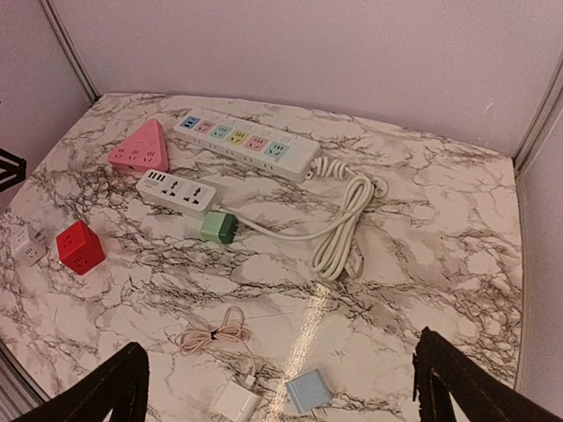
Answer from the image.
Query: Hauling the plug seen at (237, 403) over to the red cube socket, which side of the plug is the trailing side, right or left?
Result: Right.
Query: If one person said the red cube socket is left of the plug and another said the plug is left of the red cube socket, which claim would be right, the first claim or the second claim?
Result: The first claim.
